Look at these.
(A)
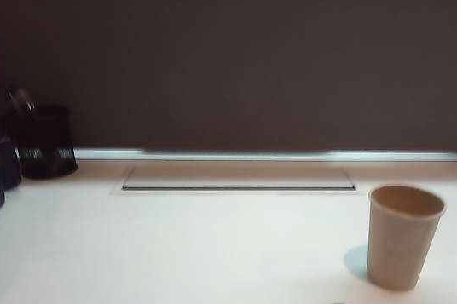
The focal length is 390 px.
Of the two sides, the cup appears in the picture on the right.
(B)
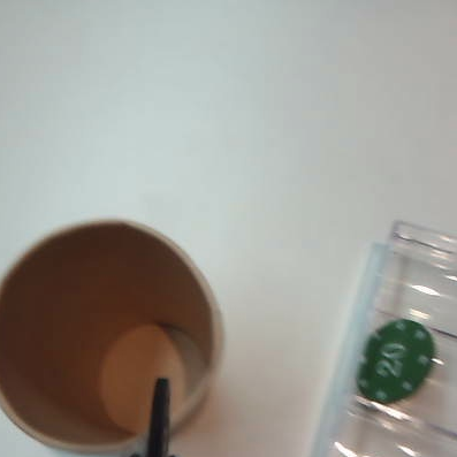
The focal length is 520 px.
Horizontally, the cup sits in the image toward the left.
